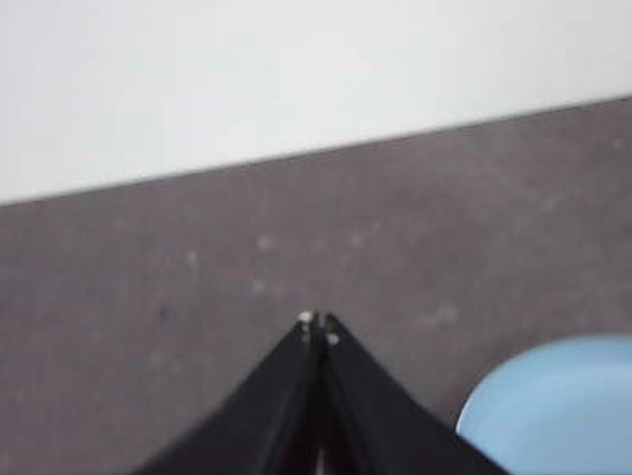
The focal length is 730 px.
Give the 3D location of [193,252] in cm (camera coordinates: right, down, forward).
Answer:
(-10.8, 1.3, 65.3)

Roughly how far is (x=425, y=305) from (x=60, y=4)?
17.68 inches

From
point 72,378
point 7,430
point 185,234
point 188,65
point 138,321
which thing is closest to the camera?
point 7,430

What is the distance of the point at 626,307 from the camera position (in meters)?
0.529

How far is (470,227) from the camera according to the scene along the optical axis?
2.129 ft

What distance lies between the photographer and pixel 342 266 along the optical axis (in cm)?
60.9

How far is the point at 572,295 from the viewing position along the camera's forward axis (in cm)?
54.7

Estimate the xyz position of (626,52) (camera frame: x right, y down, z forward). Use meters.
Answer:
(0.372, -0.222, 0.872)

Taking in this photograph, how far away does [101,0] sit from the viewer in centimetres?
70.2

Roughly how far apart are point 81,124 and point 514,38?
0.486m

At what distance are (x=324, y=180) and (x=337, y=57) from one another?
139 mm

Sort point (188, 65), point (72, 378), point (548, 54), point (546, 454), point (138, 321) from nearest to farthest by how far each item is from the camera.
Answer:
1. point (546, 454)
2. point (72, 378)
3. point (138, 321)
4. point (188, 65)
5. point (548, 54)

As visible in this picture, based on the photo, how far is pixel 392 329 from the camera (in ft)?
1.735

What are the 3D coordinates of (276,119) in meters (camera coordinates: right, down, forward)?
(-0.044, -0.131, 0.803)

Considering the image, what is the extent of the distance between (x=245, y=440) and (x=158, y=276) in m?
0.546

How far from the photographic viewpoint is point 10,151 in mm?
752

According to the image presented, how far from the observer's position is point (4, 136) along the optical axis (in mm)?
743

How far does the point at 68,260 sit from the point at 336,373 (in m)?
0.596

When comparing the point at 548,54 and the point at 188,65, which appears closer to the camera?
the point at 188,65

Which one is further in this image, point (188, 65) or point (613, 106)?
point (613, 106)

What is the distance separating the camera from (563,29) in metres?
0.836

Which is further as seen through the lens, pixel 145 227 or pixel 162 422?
pixel 145 227

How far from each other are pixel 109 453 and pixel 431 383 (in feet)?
0.658
